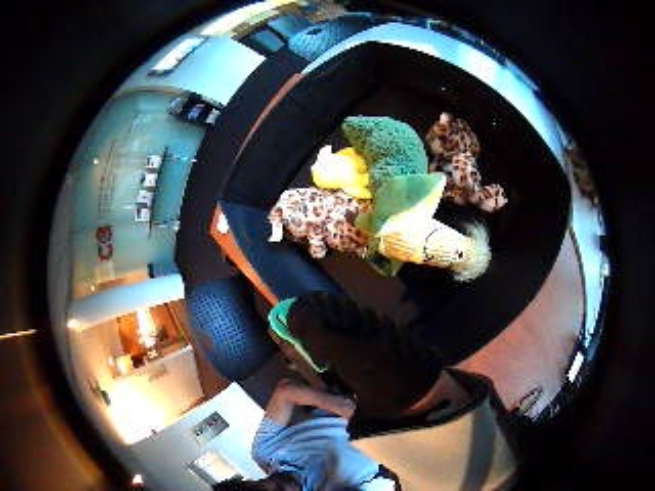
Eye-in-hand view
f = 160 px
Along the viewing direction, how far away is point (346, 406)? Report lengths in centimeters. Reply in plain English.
The depth of point (346, 406) is 38.2 centimeters.
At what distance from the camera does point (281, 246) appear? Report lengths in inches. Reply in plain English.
Point (281, 246) has a depth from the camera of 10.2 inches.
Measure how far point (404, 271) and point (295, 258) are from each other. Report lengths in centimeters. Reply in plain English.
The distance of point (404, 271) from point (295, 258) is about 17.6 centimeters.
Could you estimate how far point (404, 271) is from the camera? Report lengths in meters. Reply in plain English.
From the viewpoint of this photo, point (404, 271) is 0.221 meters away.
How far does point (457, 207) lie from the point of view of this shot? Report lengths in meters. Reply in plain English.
Seen from the camera, point (457, 207) lies at a depth of 0.175 meters.
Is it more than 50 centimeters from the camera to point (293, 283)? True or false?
false
